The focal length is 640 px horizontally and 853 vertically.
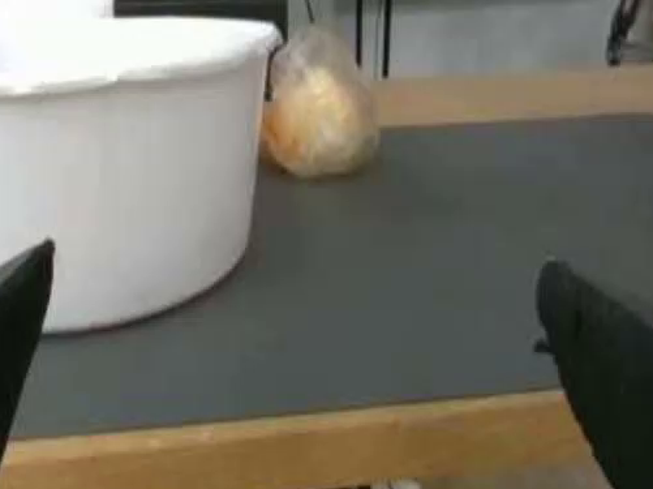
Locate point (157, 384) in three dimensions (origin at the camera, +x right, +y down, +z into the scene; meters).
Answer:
(-0.074, 0.046, 0.272)

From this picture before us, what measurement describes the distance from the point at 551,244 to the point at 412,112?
1.035 ft

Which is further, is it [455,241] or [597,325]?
[455,241]

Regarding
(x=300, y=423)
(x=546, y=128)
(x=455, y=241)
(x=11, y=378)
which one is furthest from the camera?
(x=546, y=128)

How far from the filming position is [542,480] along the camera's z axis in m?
1.617

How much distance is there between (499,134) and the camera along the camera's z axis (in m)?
0.615

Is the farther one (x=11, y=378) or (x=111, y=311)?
(x=111, y=311)

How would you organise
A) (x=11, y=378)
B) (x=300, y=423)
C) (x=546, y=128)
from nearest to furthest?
(x=11, y=378)
(x=300, y=423)
(x=546, y=128)

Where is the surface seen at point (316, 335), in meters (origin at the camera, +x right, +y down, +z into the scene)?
(-0.005, 0.033, 0.309)

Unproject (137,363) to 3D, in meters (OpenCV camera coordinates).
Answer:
(-0.087, 0.041, 0.283)

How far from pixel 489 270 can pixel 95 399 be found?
0.224m

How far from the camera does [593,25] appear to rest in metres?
3.471

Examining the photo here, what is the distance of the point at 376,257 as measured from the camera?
1.261ft

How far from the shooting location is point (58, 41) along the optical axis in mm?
426

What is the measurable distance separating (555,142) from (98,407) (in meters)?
0.470

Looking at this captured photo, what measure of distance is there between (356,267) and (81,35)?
230mm

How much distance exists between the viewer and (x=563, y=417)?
0.281 metres

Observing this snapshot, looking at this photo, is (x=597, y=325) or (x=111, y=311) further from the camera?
(x=111, y=311)

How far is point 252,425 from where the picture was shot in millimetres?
256

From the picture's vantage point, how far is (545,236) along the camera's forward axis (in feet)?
1.362

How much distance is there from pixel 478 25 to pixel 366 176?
3.013 meters

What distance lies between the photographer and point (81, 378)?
0.271 metres

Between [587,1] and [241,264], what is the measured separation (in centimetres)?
346.8
